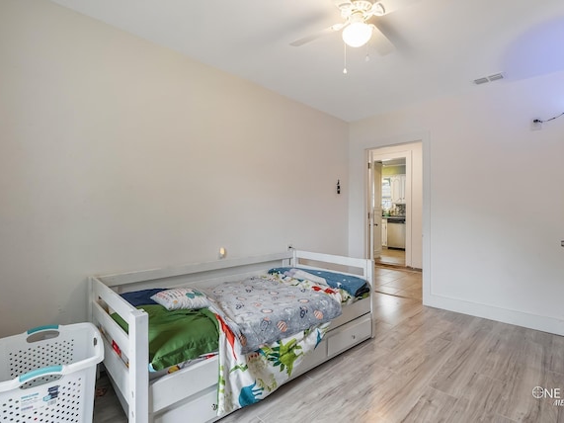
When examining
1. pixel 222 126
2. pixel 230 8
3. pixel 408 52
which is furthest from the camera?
pixel 222 126

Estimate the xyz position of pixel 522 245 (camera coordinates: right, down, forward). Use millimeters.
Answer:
(2410, 342, 2778)

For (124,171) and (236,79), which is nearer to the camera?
(124,171)

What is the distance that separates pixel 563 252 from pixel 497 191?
0.78 meters

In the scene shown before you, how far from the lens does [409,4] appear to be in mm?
1723

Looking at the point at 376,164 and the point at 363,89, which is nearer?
the point at 363,89

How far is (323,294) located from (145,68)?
222cm

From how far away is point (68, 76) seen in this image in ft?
6.41

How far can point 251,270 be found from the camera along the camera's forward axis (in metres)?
2.96

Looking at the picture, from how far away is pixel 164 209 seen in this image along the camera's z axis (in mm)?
2360

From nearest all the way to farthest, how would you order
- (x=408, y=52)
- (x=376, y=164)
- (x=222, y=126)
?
1. (x=408, y=52)
2. (x=222, y=126)
3. (x=376, y=164)

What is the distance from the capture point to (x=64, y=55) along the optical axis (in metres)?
1.94

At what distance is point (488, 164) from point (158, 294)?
11.1 feet

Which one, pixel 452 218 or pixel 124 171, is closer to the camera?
pixel 124 171

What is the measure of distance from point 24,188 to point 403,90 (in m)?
3.34

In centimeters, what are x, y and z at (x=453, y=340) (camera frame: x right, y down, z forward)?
(154, 115, 250)

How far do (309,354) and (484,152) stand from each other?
9.08ft

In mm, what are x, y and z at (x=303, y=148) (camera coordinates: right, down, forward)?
(275, -774, 3552)

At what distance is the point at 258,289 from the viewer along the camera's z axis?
2422mm

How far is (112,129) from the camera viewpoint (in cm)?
212

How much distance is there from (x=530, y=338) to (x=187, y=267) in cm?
312

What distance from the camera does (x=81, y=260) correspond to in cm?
200

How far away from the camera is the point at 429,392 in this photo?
1784 mm
